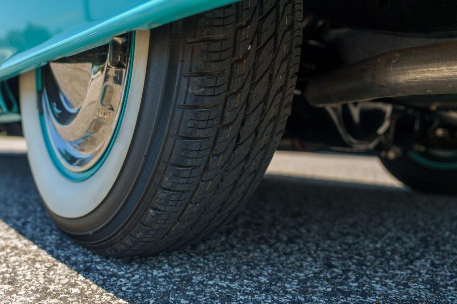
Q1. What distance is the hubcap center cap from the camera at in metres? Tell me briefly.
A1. From where the picture was taken, the hubcap center cap is about 1.21 meters away.

